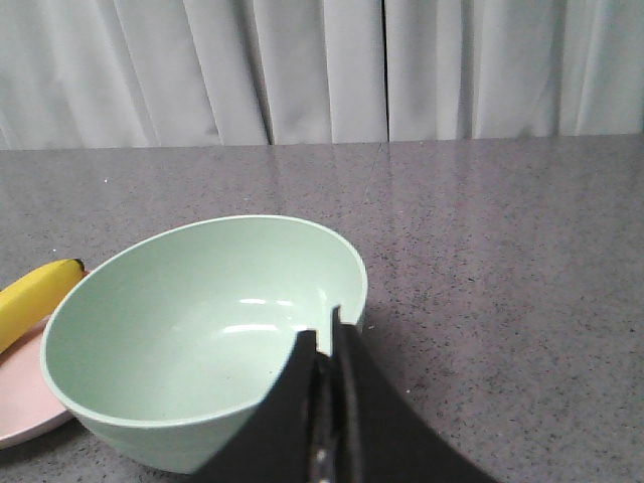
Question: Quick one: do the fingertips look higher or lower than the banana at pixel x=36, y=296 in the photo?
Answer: lower

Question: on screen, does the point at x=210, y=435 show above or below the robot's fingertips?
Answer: below

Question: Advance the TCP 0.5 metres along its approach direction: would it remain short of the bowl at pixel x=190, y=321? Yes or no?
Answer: no

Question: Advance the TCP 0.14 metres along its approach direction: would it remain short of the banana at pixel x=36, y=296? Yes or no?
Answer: yes

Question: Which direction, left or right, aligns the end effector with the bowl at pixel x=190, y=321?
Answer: left

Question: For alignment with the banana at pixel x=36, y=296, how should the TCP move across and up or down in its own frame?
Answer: left 25.3 centimetres / down 13.8 centimetres

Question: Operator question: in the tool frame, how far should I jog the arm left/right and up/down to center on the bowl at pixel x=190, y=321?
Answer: left 10.7 centimetres / down 13.7 centimetres

